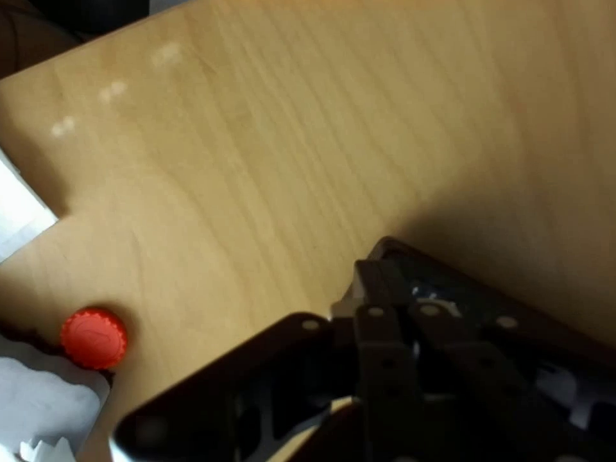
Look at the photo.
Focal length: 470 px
**Question:** Give the 3D distance separating the point at (309, 32) and the scalloped red disc located at (93, 337). Measure in centimetres. Use a full sentence.
**Answer:** As the crow flies, the point at (309, 32) to the scalloped red disc located at (93, 337) is 17.0 cm.

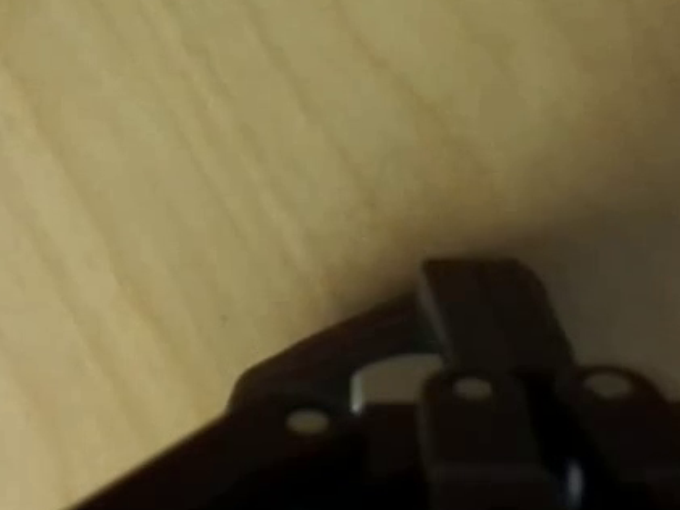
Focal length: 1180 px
**Question:** Give the 3D distance separating the point at (26, 263) and the point at (288, 378). Measure in centimetres. Use a full sentence.
**Answer:** As the crow flies, the point at (26, 263) to the point at (288, 378) is 5.0 cm.

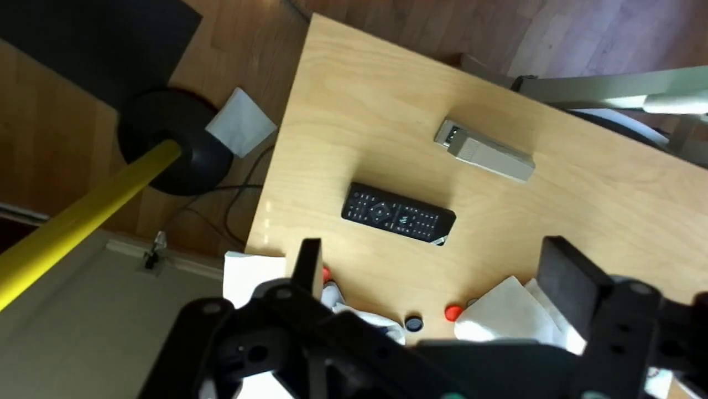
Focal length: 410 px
**Question:** Give the 3D distance separating the grey stapler located at (489, 152) and the remote located at (399, 214). Measure in centimetres. Use a full sentence.
**Answer:** As the crow flies, the grey stapler located at (489, 152) to the remote located at (399, 214) is 14.6 cm.

